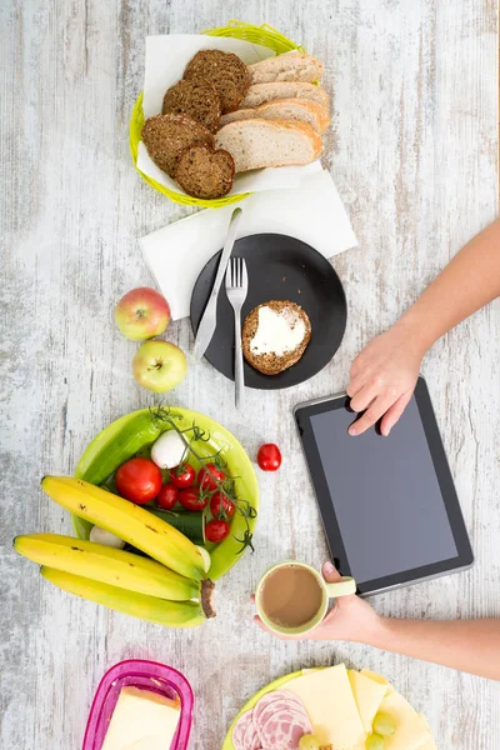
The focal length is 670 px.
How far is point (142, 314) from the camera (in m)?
1.065
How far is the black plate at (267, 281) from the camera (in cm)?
109.1
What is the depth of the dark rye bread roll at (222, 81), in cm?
102.9
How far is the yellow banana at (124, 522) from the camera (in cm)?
98.0
